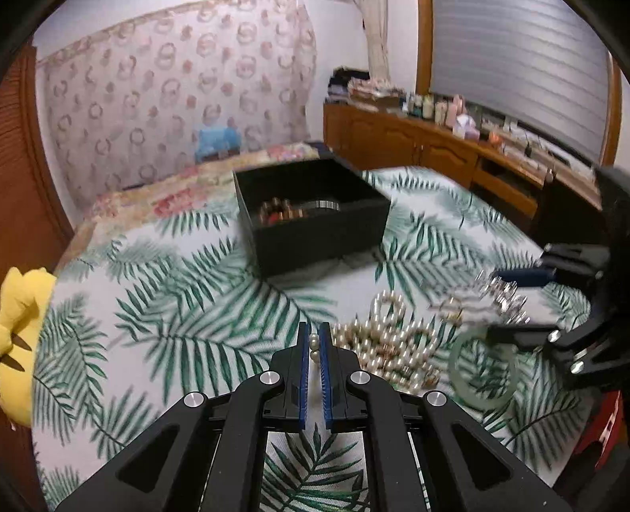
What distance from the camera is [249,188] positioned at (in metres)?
0.275

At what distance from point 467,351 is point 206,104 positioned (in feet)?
6.910

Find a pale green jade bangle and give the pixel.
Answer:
(484, 368)

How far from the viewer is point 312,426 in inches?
4.86

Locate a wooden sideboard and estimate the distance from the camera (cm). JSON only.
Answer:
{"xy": [434, 145], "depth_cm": 117.6}

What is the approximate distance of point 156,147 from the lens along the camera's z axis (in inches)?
58.87

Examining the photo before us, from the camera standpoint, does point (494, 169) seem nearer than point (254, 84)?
Yes

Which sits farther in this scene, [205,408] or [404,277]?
[404,277]

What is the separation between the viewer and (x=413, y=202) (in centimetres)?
32.7

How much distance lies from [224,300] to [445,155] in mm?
1359

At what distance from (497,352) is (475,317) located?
0.041m

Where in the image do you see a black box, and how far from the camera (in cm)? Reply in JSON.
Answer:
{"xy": [311, 215], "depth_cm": 19.0}

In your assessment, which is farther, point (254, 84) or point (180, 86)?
point (254, 84)

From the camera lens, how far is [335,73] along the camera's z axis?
1.712 meters

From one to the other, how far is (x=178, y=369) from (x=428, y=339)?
0.628 ft

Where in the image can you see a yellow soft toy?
[20,329]

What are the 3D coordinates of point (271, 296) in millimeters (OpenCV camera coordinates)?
(-36, 34, 200)

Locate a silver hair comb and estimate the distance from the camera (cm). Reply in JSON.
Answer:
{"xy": [502, 297], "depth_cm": 14.7}

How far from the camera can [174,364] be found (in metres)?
0.148

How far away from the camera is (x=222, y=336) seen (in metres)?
0.170

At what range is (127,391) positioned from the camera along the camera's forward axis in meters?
0.123

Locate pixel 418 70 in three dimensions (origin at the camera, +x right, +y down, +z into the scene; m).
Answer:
(0.790, -1.448, 1.362)
